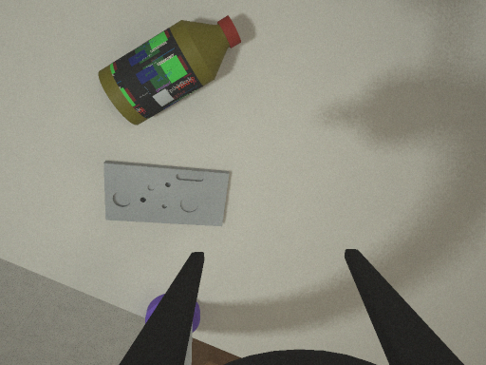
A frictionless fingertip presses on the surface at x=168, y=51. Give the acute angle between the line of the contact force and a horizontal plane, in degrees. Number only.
66

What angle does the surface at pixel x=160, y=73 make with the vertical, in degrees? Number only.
89

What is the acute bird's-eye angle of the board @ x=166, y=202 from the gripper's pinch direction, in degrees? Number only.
10

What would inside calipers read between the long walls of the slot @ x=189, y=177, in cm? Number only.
1.0

